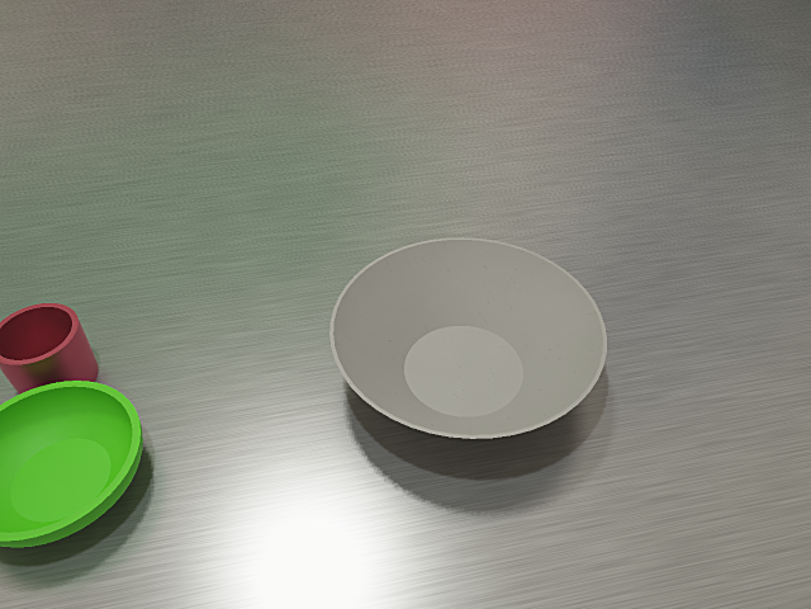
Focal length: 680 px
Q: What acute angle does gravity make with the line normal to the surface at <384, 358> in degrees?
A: 43 deg
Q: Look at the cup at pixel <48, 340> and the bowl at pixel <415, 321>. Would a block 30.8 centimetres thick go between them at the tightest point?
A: no
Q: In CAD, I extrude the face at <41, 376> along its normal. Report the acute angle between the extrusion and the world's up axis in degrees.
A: 88 deg
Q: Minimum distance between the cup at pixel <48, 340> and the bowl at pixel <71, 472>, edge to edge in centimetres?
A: 0.5 centimetres
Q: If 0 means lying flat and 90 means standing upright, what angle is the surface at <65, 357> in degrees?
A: 89 deg
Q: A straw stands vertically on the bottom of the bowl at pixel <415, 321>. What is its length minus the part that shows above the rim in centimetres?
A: 4.1 centimetres
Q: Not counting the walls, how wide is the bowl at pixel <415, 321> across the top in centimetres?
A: 15.9 centimetres
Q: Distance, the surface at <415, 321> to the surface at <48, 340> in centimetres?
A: 23.8 centimetres
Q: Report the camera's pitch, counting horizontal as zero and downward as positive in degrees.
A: 44 deg
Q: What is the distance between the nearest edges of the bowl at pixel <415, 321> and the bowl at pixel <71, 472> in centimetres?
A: 11.2 centimetres
